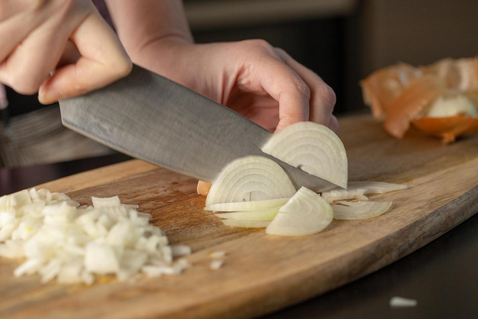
> Could you tell me how far apart the knife seen at column 170, row 128 and the sliced onion seen at column 250, row 182 really are in m? Answer in a sentence.
That's roughly 0.065 m.
> The spot at pixel column 282, row 74 to the spot at pixel column 115, row 111, how far in m? Answer in a sentence.
It's about 0.120 m.
> how far the spot at pixel column 265, row 74 from the spot at pixel column 113, row 110
Answer in m. Tell me briefly.
0.114 m or so.
> Range to the spot at pixel column 282, row 74 in m? Tell me briefly.
Looks like 0.517 m.
> At what distance from the camera does the knife seen at column 170, row 128 appear in m? Answer in a sentence.
I'd say 0.498 m.
> Could you check if the sliced onion seen at column 250, row 182 is closer to the camera than 0.8 m? True or false?
True.
> Depth to the spot at pixel column 265, row 74, please. Answer in m. Tell me briefly.
Roughly 0.526 m.
> Please report the distance between the lens and the spot at pixel column 115, row 111. Answer in m. Tell me briefly.
Maybe 0.486 m.
